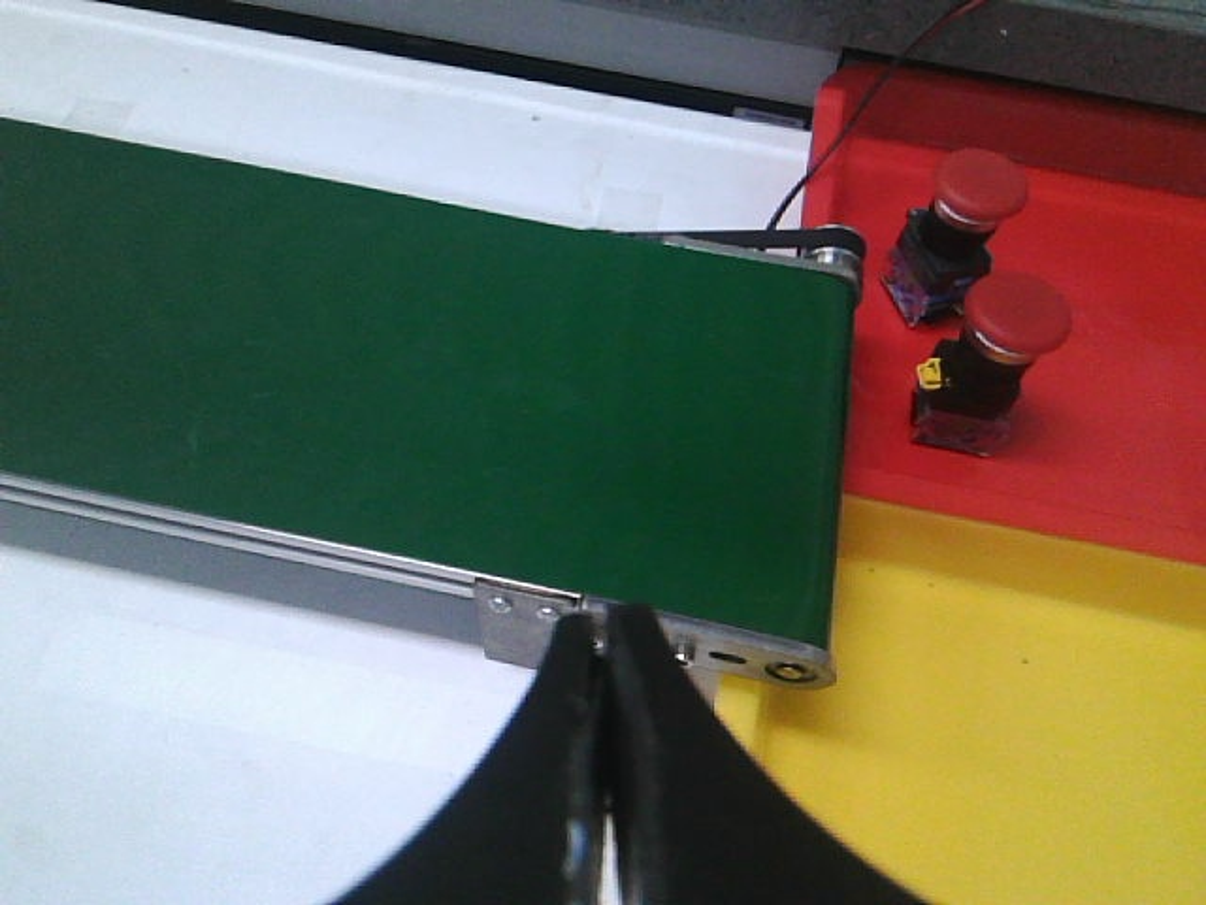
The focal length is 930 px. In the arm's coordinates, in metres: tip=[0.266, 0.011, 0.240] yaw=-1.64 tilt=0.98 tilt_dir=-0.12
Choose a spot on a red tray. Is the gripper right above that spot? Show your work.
Red tray: at (1103, 462)
Spot straight below the gripper: below the picture
Gap right in the picture ≈ 0.223 m
Gap up in the picture ≈ 0.175 m
Picture right, in the arm's axes = (cos(yaw), sin(yaw)) = (cos(-1.64), sin(-1.64)) = (-0.069, -0.998)
Picture up, in the arm's axes = (-sin(yaw), cos(yaw)) = (0.998, -0.069)
Move = gap right × picture right + gap up × picture up = 0.223 × (-0.069, -0.998) + 0.175 × (0.998, -0.069) = (0.159, -0.235) m
Goal = tip + move = (0.266, 0.011) + (0.159, -0.235) = (0.425, -0.224) m
Distance to move = √(0.159² + (-0.235)²) = 0.284 m
Lined up (within 0.02 m)? 0.284 ≥ 0.02, so no
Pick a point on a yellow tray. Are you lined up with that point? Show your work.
Yellow tray: at (1003, 749)
Spot straight below the gripper: below the picture
Gap right in the picture ≈ 0.151 m
Gap up in the picture ≈ 0.057 m
Picture right, in the arm's axes = (cos(yaw), sin(yaw)) = (cos(-1.64), sin(-1.64)) = (-0.069, -0.998)
Picture up, in the arm's axes = (-sin(yaw), cos(yaw)) = (0.998, -0.069)
Move = gap right × picture right + gap up × picture up = 0.151 × (-0.069, -0.998) + 0.057 × (0.998, -0.069) = (0.046, -0.155) m
Goal = tip + move = (0.266, 0.011) + (0.046, -0.155) = (0.312, -0.144) m
Distance to move = √(0.046² + (-0.155)²) = 0.162 m
Lined up (within 0.02 m)? 0.162 ≥ 0.02, so no
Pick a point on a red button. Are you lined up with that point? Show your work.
Red button: at (977, 183)
Spot straight below the gripper: below the picture
Gap right in the picture ≈ 0.159 m
Gap up in the picture ≈ 0.255 m
Picture right, in the arm's axes = (cos(yaw), sin(yaw)) = (cos(-1.64), sin(-1.64)) = (-0.069, -0.998)
Picture up, in the arm's axes = (-sin(yaw), cos(yaw)) = (0.998, -0.069)
Move = gap right × picture right + gap up × picture up = 0.159 × (-0.069, -0.998) + 0.255 × (0.998, -0.069) = (0.244, -0.176) m
Goal = tip + move = (0.266, 0.011) + (0.244, -0.176) = (0.510, -0.165) m
Distance to move = √(0.244² + (-0.176)²) = 0.301 m
Lined up (within 0.02 m)? 0.301 ≥ 0.02, so no
